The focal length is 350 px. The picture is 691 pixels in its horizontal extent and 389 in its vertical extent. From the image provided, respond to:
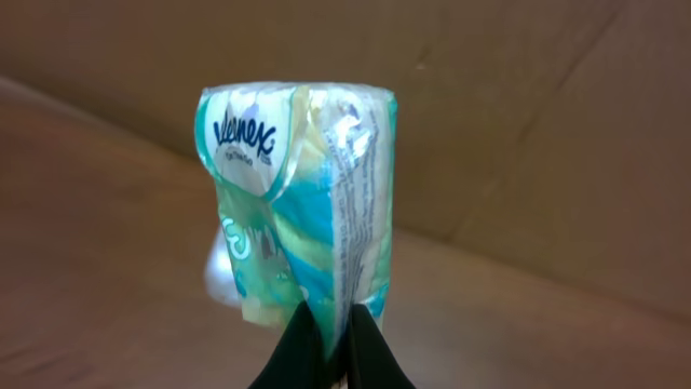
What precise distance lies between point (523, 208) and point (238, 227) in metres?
0.333

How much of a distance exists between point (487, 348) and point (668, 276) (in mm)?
210

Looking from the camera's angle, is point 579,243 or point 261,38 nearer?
point 261,38

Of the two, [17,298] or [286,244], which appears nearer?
[286,244]

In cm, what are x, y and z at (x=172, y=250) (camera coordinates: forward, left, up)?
(39.6, 19.3, -6.5)

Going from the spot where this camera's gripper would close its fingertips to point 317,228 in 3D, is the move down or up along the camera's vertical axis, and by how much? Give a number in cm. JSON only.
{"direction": "up", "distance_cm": 2.7}

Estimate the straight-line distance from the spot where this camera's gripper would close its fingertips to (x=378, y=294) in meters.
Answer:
0.014

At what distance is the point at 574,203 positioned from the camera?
32.9 cm

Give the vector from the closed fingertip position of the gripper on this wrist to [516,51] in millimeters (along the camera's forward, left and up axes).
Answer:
(142, -119, 131)

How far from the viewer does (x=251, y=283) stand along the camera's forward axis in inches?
4.17

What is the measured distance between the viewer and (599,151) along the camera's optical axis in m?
0.276

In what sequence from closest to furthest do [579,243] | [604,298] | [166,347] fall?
[166,347] → [579,243] → [604,298]

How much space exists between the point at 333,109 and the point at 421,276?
1.173 ft

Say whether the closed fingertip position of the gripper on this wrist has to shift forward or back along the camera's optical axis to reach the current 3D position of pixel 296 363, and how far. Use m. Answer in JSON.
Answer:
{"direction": "back", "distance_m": 0.032}

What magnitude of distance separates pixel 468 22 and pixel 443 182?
16.9 cm

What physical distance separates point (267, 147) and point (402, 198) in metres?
0.340

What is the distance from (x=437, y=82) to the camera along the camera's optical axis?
0.904ft

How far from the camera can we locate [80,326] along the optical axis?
342 mm

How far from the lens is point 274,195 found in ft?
0.270

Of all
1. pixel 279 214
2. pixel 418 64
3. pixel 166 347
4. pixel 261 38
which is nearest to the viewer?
pixel 279 214

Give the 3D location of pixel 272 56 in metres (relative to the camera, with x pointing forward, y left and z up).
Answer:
(0.311, 0.062, 0.121)

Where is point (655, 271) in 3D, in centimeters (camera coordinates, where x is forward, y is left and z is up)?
(37.1, -33.6, -8.4)

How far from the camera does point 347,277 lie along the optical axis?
8.7 cm

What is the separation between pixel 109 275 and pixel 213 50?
10.30 inches

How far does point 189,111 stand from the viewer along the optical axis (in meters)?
0.421

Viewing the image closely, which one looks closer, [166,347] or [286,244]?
[286,244]

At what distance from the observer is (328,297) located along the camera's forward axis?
0.085 m
